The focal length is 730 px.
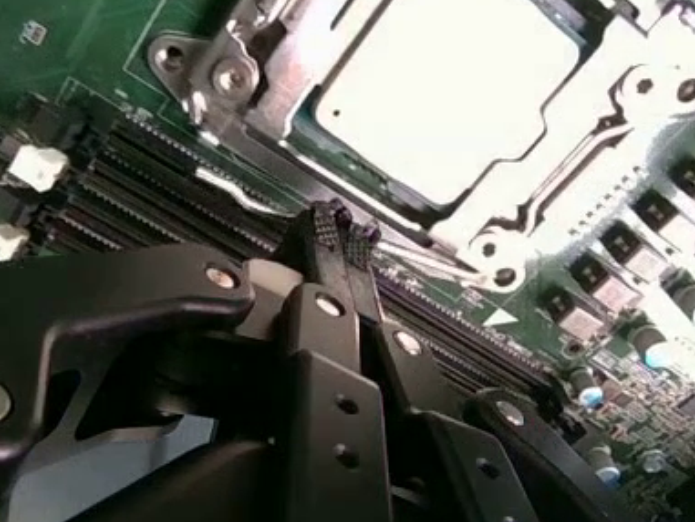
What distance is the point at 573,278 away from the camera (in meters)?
0.185

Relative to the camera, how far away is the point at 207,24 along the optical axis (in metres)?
0.145

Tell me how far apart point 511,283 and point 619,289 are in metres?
0.025

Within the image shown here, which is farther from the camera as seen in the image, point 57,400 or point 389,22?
point 389,22

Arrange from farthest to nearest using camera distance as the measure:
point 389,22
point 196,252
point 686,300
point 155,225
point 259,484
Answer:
point 686,300, point 155,225, point 389,22, point 196,252, point 259,484

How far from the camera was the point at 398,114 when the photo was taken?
15.0 centimetres

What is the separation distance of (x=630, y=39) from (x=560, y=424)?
9.5 centimetres

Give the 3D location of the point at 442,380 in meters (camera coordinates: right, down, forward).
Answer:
(0.016, 0.020, 0.125)

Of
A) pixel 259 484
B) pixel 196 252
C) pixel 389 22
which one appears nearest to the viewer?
pixel 259 484

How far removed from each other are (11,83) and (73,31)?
0.058ft

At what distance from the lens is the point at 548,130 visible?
0.516ft

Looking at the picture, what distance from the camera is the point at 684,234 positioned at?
173 millimetres

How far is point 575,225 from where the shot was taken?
0.581 feet

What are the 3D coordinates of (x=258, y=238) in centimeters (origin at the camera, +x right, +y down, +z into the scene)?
(-2.1, -0.5, 16.9)

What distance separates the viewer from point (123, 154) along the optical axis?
0.152 meters

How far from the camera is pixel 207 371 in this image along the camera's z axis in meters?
0.109

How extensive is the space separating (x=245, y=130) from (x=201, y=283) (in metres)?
0.055

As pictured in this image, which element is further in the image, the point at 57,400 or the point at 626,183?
the point at 626,183

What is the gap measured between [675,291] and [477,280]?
52 millimetres

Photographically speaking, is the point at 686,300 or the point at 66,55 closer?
the point at 66,55

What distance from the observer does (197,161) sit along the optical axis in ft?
0.519

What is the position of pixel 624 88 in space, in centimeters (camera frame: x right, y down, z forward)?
(5.6, -3.5, 15.5)

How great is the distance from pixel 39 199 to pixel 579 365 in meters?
0.143
